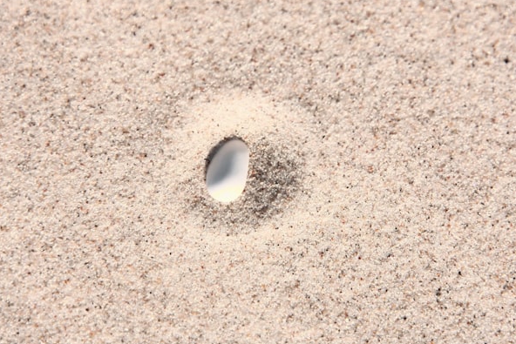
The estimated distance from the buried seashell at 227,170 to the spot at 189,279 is 35 mm.
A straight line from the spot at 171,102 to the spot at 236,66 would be 21 mm long.
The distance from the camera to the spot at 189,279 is 164 mm.
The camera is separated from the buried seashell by 155 mm.
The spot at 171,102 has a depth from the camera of 163 mm.
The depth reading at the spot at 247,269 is 163 mm.
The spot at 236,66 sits 162 mm from the camera.
